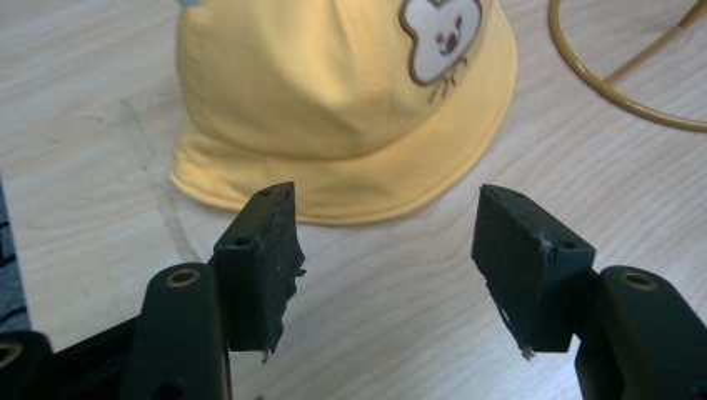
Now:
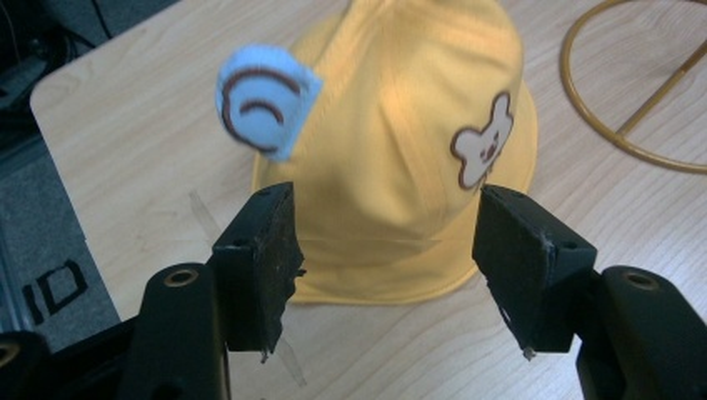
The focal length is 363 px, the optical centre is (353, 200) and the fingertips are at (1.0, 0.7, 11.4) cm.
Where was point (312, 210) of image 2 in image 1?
[225, 76]
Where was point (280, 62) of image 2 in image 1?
out of view
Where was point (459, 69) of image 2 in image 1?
out of view
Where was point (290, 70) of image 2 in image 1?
out of view
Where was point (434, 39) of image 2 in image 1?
out of view
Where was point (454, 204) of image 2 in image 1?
[404, 101]
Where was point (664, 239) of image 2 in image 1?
[645, 193]
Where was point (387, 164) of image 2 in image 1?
[321, 25]
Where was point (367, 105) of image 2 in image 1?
out of view
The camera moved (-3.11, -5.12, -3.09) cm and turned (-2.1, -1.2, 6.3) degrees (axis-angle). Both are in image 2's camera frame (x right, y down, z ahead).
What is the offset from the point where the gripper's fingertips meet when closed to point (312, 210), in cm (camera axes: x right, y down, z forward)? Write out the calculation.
Same point in image 1: (225, 76)
Lens distortion: small
Without the rotation = (225, 76) rotated by (2.1, 1.2, -6.3) degrees = (218, 77)
Parallax in y = 77 − 210 = -133 px
Pixels from centre = 77 − 200 = -123 px
Depth = (focal length × move down − pixels from centre × move ahead) / parallax = (363 × (-5.12) − (-123) × (-3.09)) / (-133) = (-1858.56 − 380.07) / (-133) = -2238.63 / (-133) = 16.8 cm
Right of the camera = (x − centre x) × depth / focal length = (312 − 353) × 16.8 / 363 = -1.9 cm
Down from the camera = (y − centre y) × depth / focal length = (210 − 200) × 16.8 / 363 = 0.5 cm
From the fingertips = (right, down, depth) − fingertips = (-1.9, 0.5, 16.8) − (1.0, 0.7, 11.4) = (-2.9, -0.2, 5.4) cm
Between the fingers? no
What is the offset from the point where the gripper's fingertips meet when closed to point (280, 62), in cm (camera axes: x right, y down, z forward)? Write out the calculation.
Same point in image 1: out of view, so can't triangulate
Depth by eye ≈ 13.3 cm
Right of the camera = (x − centre x) × depth / focal length = (280 − 353) × 13.3 / 363 = -2.7 cm
Down from the camera = (y − centre y) × depth / focal length = (62 − 200) × 13.3 / 363 = -5.1 cm
From the fingertips = (right, down, depth) − fingertips = (-2.7, -5.1, 13.3) − (1.0, 0.7, 11.4) = (-3.7, -5.8, 1.9) cm
Between the fingers? no
